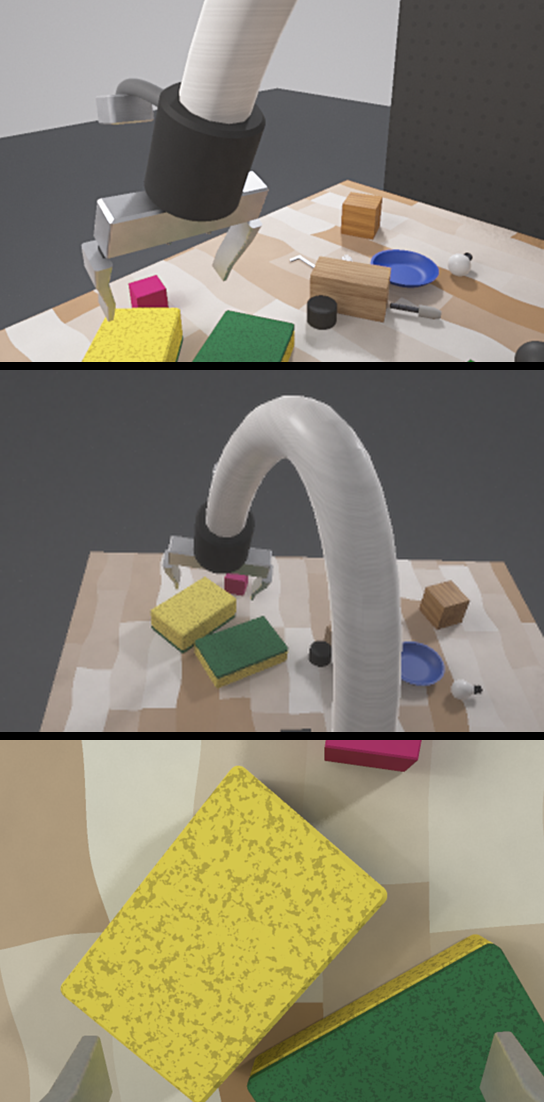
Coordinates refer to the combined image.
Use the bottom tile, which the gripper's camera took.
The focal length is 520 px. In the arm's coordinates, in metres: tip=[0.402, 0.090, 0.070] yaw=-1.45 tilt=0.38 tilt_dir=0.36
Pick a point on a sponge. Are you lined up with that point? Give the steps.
Sponge: at (222, 937)
Where the gripper would land: (308, 975)
Error right in the picture ~ -0.029 m
Error up in the picture ~ 0.024 m
Picture right, in the arm's axes = (cos(yaw), sin(yaw)) = (cos(-1.45), sin(-1.45)) = (0.121, -0.993)
Picture up, in the arm's axes = (-sin(yaw), cos(yaw)) = (0.993, 0.121)
Move = error right * picture right + error up * picture up = -0.029 * (0.121, -0.993) + 0.024 * (0.993, 0.121) = (0.020, 0.032) m
New position = tip + move = (0.402, 0.090) + (0.020, 0.032) = (0.422, 0.122) m
Length of the move = sqrt(0.020**2 + 0.032**2) = 0.038 m
Lined up (within 0.02 m)? 0.038 >= 0.02, so no
